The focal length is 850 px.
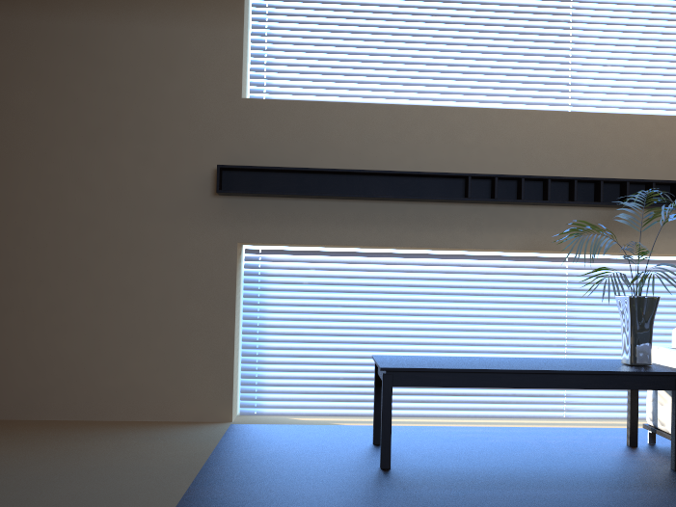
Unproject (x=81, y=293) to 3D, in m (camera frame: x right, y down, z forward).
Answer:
(-1.97, 0.31, 6.72)

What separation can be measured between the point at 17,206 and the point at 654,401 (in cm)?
494

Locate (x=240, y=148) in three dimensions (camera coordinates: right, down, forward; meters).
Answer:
(-0.76, -0.82, 6.78)

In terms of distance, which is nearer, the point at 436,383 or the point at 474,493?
the point at 474,493

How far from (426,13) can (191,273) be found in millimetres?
2916

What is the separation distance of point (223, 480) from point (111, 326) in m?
2.38

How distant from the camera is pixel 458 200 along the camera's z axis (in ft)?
21.6

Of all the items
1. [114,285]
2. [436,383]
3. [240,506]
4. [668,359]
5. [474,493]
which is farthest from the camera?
[114,285]

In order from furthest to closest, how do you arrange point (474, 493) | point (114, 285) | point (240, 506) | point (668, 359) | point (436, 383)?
point (114, 285)
point (668, 359)
point (436, 383)
point (474, 493)
point (240, 506)

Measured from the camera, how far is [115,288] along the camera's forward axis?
265 inches

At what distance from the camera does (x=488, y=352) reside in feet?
23.3

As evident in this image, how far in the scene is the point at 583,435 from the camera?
630cm

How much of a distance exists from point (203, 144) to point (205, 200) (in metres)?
0.44

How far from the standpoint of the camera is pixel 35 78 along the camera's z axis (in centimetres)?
677

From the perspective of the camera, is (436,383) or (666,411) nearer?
(436,383)

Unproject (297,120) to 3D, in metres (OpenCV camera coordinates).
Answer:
(-0.32, -1.05, 6.80)

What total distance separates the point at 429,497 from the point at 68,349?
348 cm

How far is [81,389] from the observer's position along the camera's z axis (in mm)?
6696

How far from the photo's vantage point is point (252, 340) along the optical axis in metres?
7.07

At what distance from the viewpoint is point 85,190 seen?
6748 millimetres

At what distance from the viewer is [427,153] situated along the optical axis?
22.3 feet

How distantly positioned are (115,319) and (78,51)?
2096 millimetres

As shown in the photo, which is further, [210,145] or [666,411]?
[210,145]
